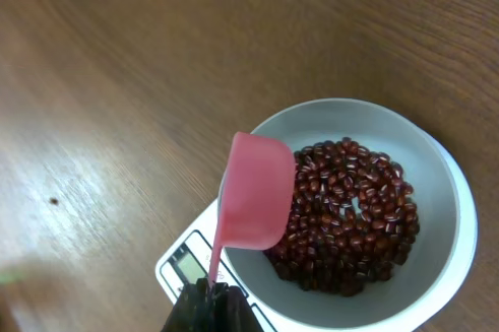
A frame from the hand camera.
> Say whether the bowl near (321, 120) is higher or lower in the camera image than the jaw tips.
higher
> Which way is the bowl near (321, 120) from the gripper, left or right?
right
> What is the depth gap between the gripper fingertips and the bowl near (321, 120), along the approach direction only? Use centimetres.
12.0 centimetres
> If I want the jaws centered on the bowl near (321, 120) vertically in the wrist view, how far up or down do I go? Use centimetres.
up by 2.4 centimetres
